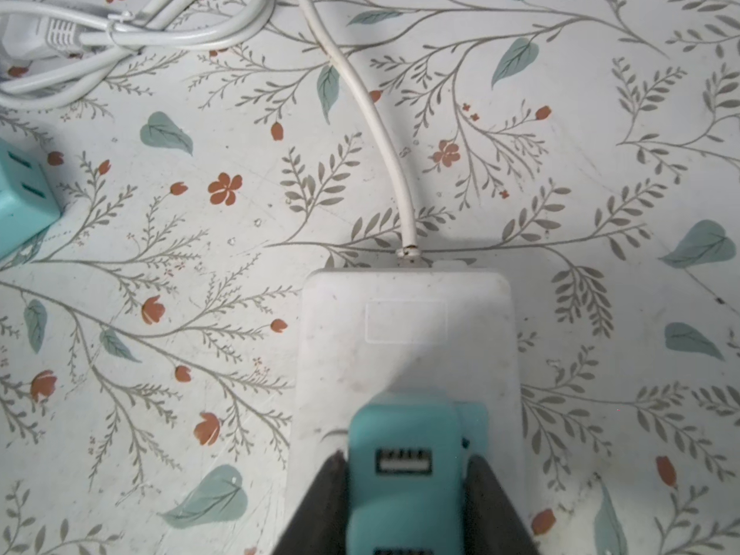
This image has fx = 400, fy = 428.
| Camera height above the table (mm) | 171 |
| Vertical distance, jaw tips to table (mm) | 67 |
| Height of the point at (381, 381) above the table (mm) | 30 |
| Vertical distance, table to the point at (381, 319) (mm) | 30 |
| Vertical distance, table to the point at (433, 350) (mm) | 30 |
